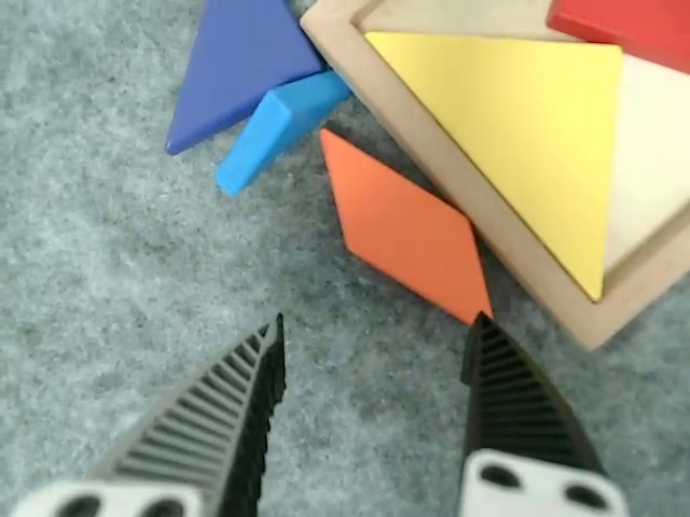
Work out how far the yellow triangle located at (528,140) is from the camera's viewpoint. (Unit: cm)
13.3

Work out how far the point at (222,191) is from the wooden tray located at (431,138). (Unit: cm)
6.3

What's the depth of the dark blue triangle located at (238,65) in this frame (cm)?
13.4

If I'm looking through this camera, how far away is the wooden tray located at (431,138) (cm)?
13.4

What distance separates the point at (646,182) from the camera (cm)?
13.8

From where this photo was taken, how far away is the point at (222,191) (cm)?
14.5

